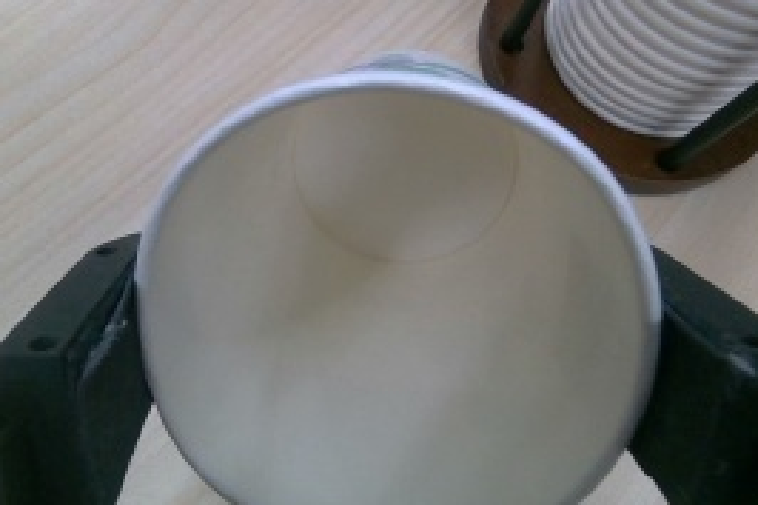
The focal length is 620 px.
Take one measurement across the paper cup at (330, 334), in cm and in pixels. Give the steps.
Actual size ≈ 6.5 cm
Opposite edges: (151, 388), (646, 241)
Size in pixels = √((646 - 151)² + (388 - 241)²) = 516 px
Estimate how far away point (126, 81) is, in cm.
20.9
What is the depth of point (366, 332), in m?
0.113
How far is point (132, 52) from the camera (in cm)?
21.2
